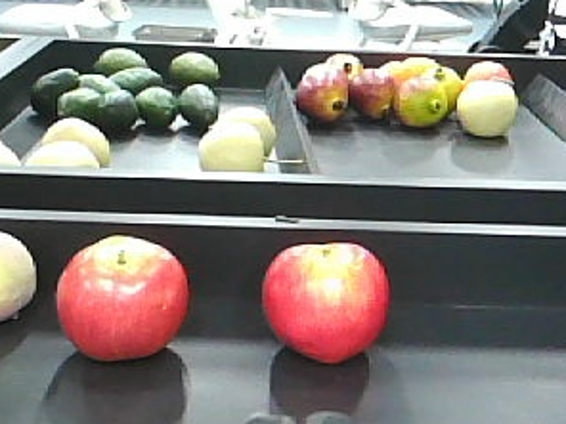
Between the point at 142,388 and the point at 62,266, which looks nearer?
the point at 142,388

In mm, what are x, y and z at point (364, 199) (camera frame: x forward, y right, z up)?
(919, 79, 11)

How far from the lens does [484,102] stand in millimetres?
1319

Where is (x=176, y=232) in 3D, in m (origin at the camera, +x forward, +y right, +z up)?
(0.812, -0.091, -0.018)

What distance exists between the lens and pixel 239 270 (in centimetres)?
82.3

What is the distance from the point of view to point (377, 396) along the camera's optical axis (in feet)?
2.242

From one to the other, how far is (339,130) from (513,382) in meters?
0.697

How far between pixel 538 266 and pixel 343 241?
17.2 cm

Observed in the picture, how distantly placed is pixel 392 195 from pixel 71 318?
357 millimetres

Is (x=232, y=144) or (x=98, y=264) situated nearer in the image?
(x=98, y=264)

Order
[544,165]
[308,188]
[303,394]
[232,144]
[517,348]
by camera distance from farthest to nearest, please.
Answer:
[544,165]
[232,144]
[308,188]
[517,348]
[303,394]

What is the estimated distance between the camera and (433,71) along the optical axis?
1.420m

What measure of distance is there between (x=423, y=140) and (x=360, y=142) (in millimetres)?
93

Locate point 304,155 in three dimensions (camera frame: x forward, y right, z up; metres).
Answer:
(1.096, 0.025, 0.064)

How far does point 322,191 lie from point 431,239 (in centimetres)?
14.4

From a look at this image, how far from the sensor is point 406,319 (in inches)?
31.78

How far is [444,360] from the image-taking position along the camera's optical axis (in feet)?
2.424

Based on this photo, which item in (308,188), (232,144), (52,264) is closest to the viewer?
(52,264)

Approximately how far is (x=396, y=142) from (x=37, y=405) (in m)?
0.764

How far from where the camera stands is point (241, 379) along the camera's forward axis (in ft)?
2.309

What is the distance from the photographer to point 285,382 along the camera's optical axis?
2.292ft

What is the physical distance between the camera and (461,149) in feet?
4.202

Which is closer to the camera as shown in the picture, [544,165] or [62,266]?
[62,266]
